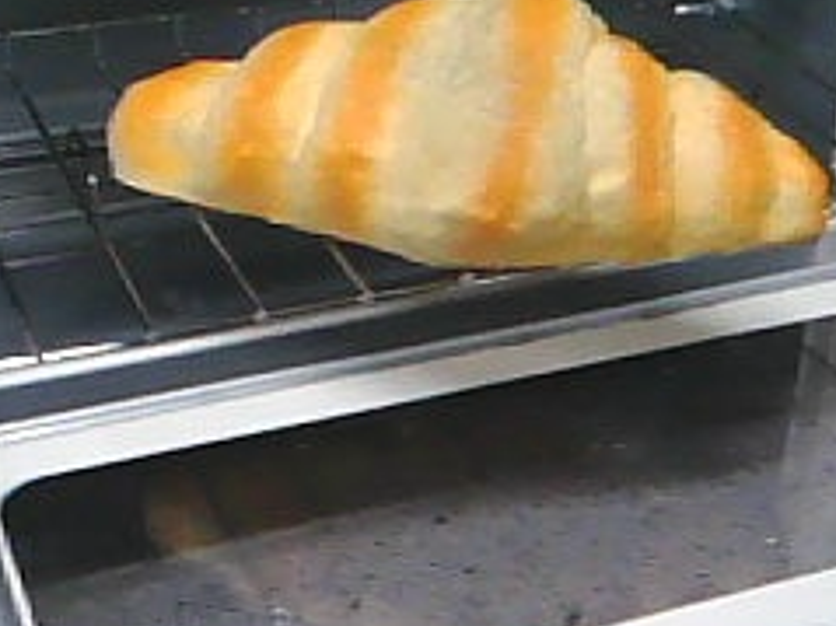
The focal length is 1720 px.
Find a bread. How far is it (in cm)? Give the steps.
Position in the image: (456, 131)
Edge pixels: (110, 146), (752, 111)
Span in pixels = sqrt((752 - 110)**2 + (146 - 111)**2) = 643 px
True span ~ 14.2 cm
Depth = focal length * true span / span in pixels = 1720 * 14.2 / 643 = 38.0 cm
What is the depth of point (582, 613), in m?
0.39
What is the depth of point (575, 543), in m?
0.41
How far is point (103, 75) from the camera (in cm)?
55.4
